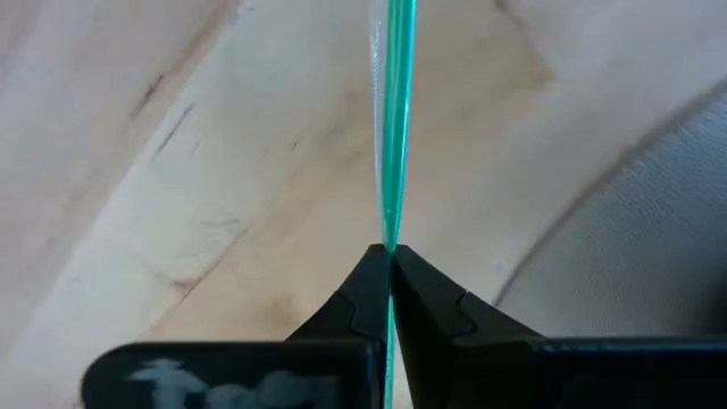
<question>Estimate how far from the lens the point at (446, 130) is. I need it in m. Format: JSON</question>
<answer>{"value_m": 0.124}</answer>
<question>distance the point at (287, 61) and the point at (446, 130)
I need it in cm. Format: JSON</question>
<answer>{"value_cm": 5.6}</answer>
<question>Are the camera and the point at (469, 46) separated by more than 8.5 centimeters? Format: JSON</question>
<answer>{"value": true}</answer>
